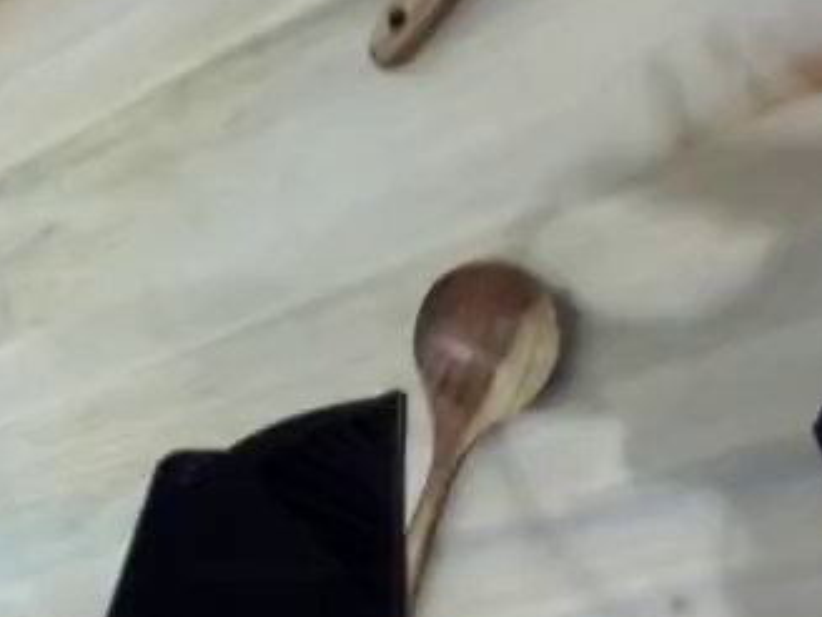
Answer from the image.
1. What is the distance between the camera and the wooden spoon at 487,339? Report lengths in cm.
44.2 centimeters
